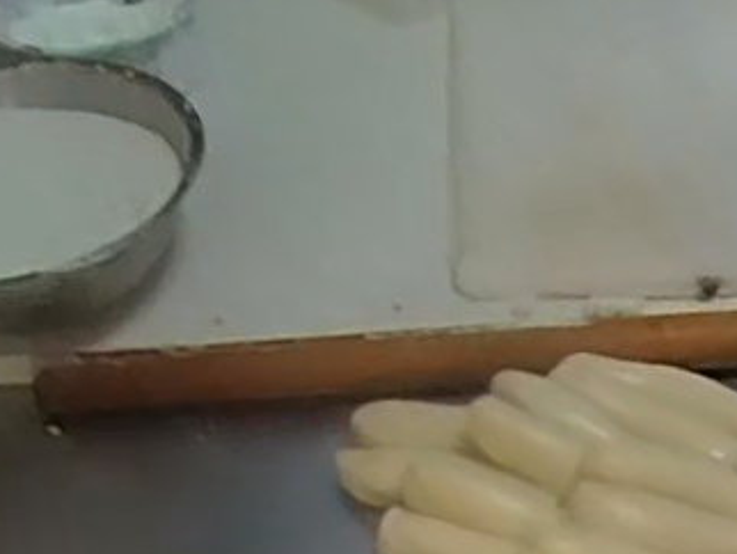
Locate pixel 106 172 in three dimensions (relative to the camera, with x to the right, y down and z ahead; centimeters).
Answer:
(-14.3, -5.6, 77.8)

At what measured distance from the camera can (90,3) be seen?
958mm

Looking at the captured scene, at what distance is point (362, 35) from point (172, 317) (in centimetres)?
32.9

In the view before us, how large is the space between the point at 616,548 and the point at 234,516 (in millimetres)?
187

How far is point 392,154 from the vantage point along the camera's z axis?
101.9 cm

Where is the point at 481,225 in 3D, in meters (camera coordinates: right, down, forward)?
(0.066, -0.030, 0.796)

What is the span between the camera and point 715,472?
2.063 ft

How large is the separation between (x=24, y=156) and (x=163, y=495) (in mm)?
220

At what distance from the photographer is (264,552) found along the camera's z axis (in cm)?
64.4

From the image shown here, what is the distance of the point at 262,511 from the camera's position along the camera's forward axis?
0.665 meters

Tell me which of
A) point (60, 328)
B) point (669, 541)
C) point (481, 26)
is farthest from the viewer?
point (481, 26)

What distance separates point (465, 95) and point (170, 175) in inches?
12.32

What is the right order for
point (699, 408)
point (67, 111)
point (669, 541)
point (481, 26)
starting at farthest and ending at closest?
point (481, 26) → point (67, 111) → point (699, 408) → point (669, 541)

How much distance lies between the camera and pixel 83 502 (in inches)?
26.59

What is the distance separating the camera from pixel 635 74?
100.8 cm

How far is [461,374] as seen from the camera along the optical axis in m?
0.714

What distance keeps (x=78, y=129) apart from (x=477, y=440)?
1.012 ft

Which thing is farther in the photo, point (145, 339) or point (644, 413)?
point (145, 339)

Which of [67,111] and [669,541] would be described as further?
[67,111]

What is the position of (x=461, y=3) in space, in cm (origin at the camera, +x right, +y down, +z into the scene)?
(6.7, -19.4, 98.9)

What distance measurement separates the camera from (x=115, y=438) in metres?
0.710

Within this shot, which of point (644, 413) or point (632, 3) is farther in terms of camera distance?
point (632, 3)

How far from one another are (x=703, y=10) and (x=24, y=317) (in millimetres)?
573
